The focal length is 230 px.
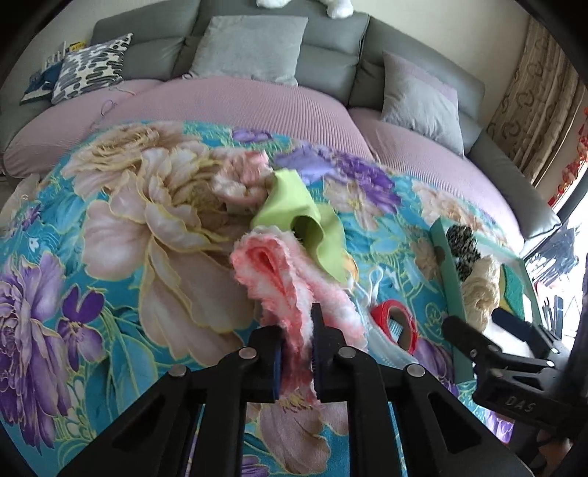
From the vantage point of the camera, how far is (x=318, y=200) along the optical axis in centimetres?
27.0

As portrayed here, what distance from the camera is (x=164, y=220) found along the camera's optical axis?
7.78 inches

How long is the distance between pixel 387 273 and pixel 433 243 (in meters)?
0.119

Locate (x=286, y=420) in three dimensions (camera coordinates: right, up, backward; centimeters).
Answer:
(-0.4, -11.9, -12.8)

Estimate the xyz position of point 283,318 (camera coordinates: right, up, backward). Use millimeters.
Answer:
(-5, -31, -103)

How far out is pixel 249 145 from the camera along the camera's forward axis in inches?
12.30

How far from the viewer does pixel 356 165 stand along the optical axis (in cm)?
35.2

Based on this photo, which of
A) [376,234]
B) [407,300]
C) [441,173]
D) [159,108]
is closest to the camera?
[407,300]

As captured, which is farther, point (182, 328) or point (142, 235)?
point (142, 235)

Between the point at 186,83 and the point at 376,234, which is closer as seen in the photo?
the point at 376,234

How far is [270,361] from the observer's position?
0.077m

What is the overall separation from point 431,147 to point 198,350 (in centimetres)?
81.1

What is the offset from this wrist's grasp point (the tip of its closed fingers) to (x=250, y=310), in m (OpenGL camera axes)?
(-0.034, -0.011, -0.045)

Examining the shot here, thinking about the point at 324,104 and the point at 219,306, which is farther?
the point at 324,104

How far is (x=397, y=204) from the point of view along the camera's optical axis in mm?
312

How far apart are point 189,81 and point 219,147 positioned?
50.5 centimetres

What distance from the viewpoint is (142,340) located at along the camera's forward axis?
13.5cm

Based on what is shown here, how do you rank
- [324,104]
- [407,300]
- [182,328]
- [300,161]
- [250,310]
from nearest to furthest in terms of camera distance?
[182,328] < [250,310] < [407,300] < [300,161] < [324,104]

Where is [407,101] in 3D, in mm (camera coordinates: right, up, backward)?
(411, 544, -596)

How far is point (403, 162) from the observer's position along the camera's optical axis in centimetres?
47.4

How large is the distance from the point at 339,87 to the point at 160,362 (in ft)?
3.302

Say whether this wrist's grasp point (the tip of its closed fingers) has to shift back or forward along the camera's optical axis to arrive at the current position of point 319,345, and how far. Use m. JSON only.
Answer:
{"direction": "back", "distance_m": 0.046}

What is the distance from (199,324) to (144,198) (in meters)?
0.155

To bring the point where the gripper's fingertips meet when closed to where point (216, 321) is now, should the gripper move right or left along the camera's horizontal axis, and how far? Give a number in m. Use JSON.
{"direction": "left", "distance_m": 0.059}

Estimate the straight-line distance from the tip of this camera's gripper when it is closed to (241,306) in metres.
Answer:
0.061

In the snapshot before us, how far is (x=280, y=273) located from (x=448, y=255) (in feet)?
0.785

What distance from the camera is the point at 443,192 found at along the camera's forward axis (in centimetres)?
40.6
